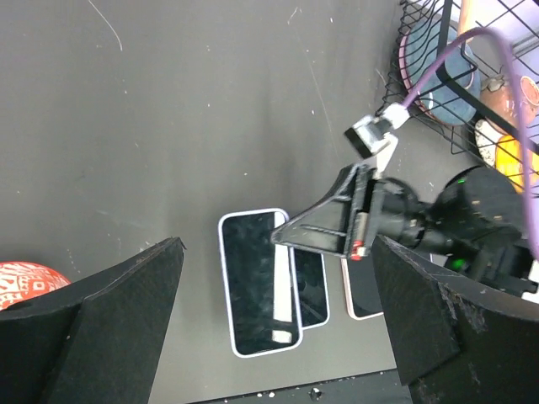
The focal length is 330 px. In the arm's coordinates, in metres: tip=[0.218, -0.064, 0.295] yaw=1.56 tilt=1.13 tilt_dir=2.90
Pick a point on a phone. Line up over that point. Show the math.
Phone: at (258, 271)
Where the gripper would land: (177, 262)
Offset right in the image ≈ 0.094 m
Offset up in the image ≈ -0.011 m
Image right, in the arm's axes = (cos(yaw), sin(yaw)) = (cos(1.56), sin(1.56)) = (0.011, 1.000)
Image up, in the arm's axes = (-sin(yaw), cos(yaw)) = (-1.000, 0.011)
Move = offset right · image right + offset up · image up = 0.094 · (0.011, 1.000) + (-0.011) · (-1.000, 0.011) = (0.012, 0.094) m
New position = tip + move = (0.218, -0.064) + (0.012, 0.094) = (0.230, 0.030) m
Distance to move = √(0.012² + 0.094²) = 0.095 m
Already lined up (within 0.02 m)? 0.095 ≥ 0.02, so no
